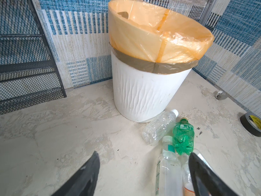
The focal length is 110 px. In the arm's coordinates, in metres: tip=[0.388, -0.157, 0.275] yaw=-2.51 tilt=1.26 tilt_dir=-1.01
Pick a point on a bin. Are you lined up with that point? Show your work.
Bin: pixel (146, 94)
Going straight down, the gripper lands at: (123, 194)
Offset right in the image ≈ 0.030 m
Offset up in the image ≈ 0.176 m
Image right, in the arm's axes = (cos(yaw), sin(yaw)) = (cos(-2.51), sin(-2.51)) = (-0.807, -0.590)
Image up, in the arm's axes = (-sin(yaw), cos(yaw)) = (0.590, -0.807)
Move = offset right × image right + offset up × image up = 0.030 × (-0.807, -0.590) + 0.176 × (0.590, -0.807) = (0.080, -0.160) m
Goal = tip + move = (0.388, -0.157) + (0.080, -0.160) = (0.468, -0.317) m
Distance to move = √(0.080² + (-0.160)²) = 0.179 m
Lined up (within 0.02 m)? 0.179 ≥ 0.02, so no
